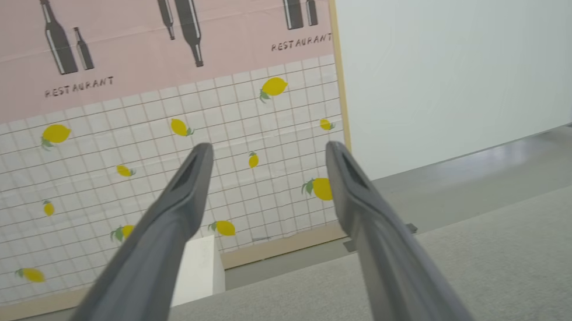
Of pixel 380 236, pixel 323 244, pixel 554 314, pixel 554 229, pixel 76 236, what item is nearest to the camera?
pixel 380 236

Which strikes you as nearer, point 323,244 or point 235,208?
point 235,208

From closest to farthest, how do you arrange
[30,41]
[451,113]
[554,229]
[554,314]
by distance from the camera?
[554,314] → [554,229] → [30,41] → [451,113]

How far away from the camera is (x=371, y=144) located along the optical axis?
1088 millimetres

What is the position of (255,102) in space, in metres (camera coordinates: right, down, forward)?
(-0.086, -0.163, 0.769)

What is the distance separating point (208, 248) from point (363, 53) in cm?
79.5

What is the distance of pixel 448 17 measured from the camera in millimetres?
992

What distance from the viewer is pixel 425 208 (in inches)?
43.71

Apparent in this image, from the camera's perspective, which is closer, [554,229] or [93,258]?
[554,229]

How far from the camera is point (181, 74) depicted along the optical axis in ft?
2.271

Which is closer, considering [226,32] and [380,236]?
[380,236]

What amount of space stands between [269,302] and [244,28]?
61.7cm

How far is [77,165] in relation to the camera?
0.701m

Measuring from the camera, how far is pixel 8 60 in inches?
22.41

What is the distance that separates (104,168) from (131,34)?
1.194 feet

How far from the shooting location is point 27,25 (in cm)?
55.5

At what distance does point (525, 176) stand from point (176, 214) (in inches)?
58.29

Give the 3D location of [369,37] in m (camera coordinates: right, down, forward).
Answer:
(0.277, -0.414, 0.940)

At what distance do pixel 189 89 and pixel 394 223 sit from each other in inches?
28.52

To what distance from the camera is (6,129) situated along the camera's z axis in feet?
2.041

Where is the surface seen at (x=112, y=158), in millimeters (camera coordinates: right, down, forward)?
(-468, -5, 719)

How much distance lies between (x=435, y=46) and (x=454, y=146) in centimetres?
41.7

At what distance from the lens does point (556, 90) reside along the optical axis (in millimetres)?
1232
